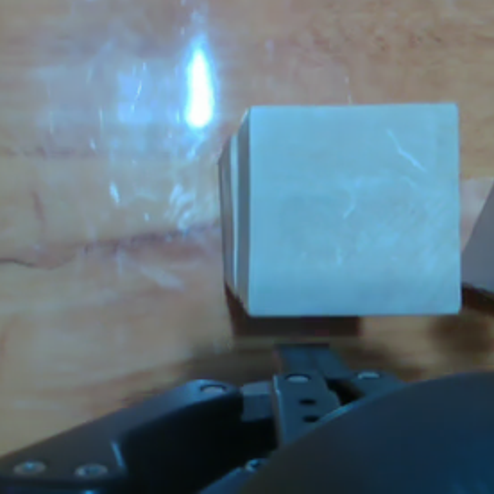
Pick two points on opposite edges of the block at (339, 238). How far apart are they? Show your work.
Real size ≈ 5.7 cm
Opposite edges: (338, 105), (341, 313)
Size in pixels = √((341 - 338)² + (313 - 105)²) = 208 px
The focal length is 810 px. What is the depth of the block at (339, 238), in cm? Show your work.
Distance from the camera = focal length × real size / size in pixels = 810 × 5.7 / 208 = 22.2 cm
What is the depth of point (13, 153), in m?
0.406
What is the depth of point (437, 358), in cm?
39.8
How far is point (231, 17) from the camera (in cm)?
40.7
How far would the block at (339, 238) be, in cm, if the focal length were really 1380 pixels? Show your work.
Distance from the camera = focal length × real size / size in pixels = 1380 × 5.7 / 208 = 37.8 cm
